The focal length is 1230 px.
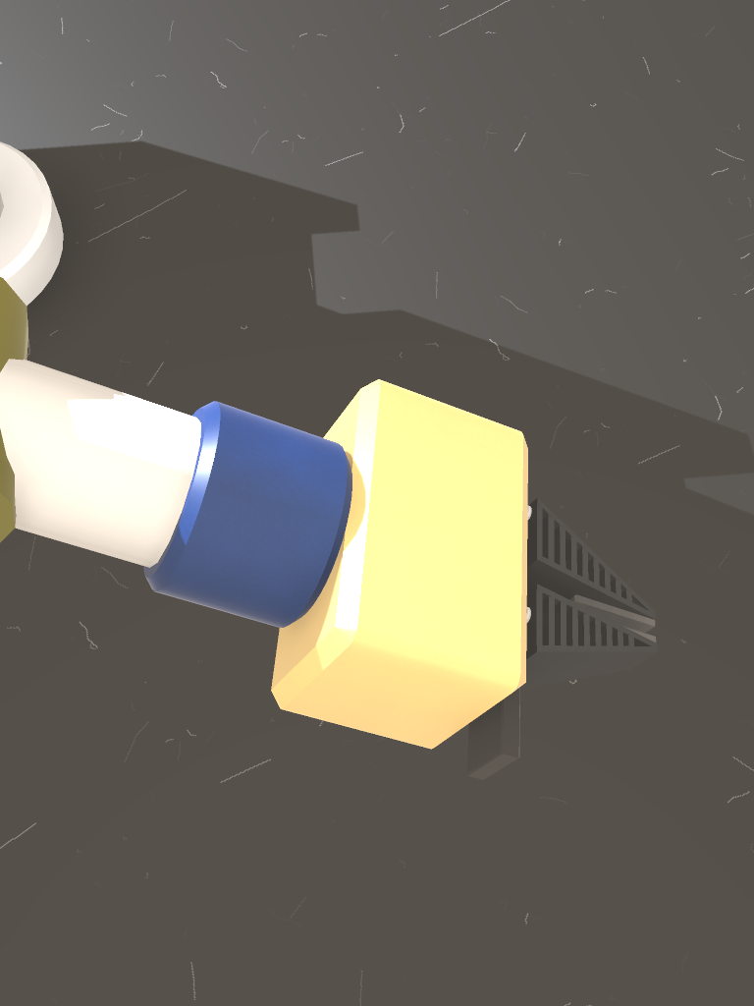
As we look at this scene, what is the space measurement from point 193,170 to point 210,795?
0.37 m

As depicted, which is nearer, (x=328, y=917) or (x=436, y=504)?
(x=436, y=504)

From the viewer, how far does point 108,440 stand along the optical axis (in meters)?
0.31

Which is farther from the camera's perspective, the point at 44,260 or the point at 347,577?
the point at 44,260

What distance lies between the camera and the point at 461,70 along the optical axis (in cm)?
76.6

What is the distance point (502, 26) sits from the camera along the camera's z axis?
785 mm

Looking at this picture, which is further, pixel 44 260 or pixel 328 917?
pixel 44 260

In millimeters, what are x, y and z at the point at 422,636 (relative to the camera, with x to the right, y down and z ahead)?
(12, 34, 314)

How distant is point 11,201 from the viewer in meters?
0.67

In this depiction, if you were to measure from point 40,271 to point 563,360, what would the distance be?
0.950 feet

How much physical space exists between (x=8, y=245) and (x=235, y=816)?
328mm

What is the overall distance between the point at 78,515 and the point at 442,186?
1.535ft

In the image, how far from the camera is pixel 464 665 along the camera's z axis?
12.43 inches

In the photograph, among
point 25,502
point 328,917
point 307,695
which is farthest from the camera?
point 328,917

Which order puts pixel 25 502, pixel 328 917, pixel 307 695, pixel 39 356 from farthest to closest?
pixel 39 356
pixel 328 917
pixel 307 695
pixel 25 502

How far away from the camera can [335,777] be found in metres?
0.56

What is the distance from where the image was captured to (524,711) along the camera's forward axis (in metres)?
0.57

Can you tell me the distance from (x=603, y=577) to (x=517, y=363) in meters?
0.30

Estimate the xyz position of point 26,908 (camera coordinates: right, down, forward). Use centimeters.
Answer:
(-15.2, 17.5, 53.2)

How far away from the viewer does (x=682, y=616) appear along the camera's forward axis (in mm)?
592

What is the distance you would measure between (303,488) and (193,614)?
0.29 metres

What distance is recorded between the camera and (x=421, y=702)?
0.33m

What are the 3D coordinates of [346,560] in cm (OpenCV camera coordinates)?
(-0.8, 1.5, 31.9)
